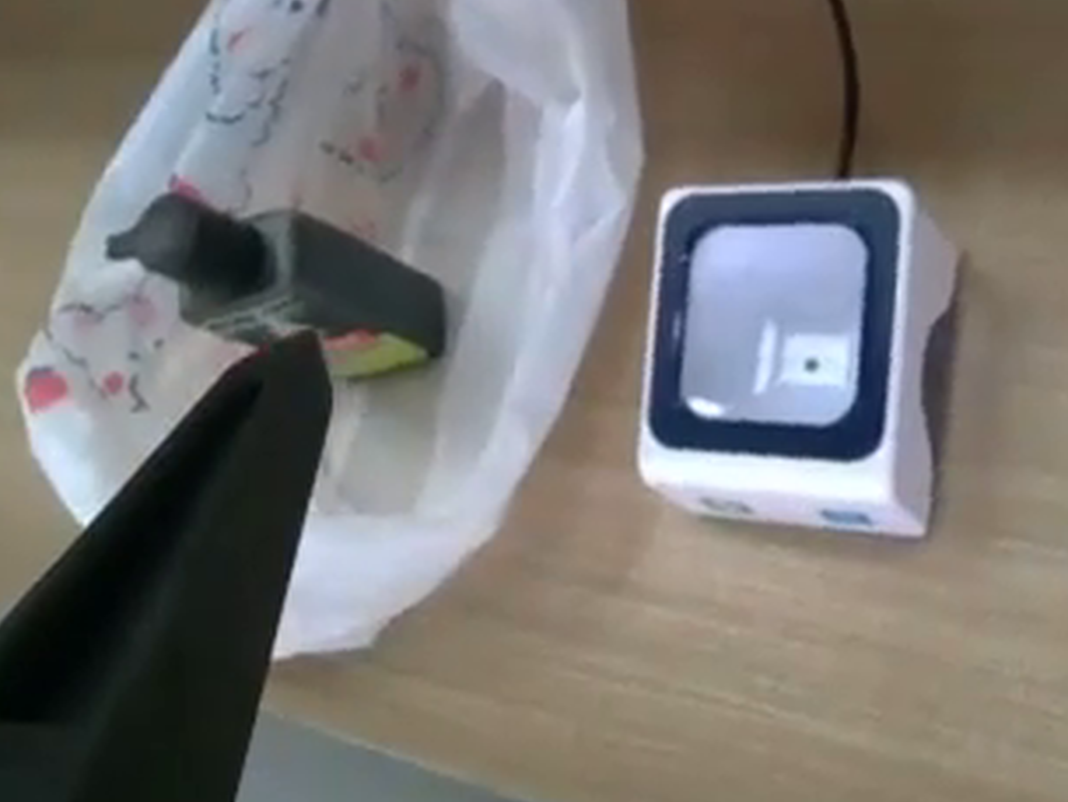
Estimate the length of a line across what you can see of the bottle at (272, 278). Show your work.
Physical size ≈ 13.8 cm
Edges: (132, 229), (446, 340)
Apparent size = sqrt((446 - 132)^2 + (340 - 229)^2) = 333 px
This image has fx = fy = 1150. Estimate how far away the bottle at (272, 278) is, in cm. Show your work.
Distance = focal length * physical size / apparent size = 1150 * 13.8 / 333 = 47.7 cm
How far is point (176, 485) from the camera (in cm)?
9.9
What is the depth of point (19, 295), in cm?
65.9
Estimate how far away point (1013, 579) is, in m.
0.394
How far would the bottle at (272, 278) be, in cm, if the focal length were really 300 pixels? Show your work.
Distance = focal length * physical size / apparent size = 300 * 13.8 / 333 = 12.4 cm
